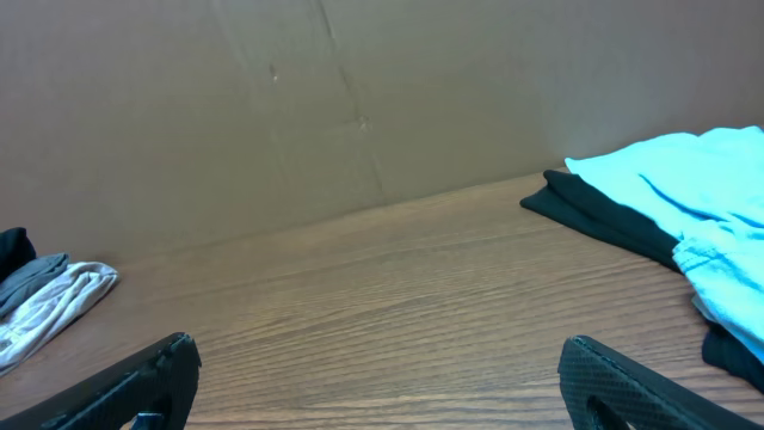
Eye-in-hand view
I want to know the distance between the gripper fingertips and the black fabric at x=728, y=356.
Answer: My estimate: 0.288 m.
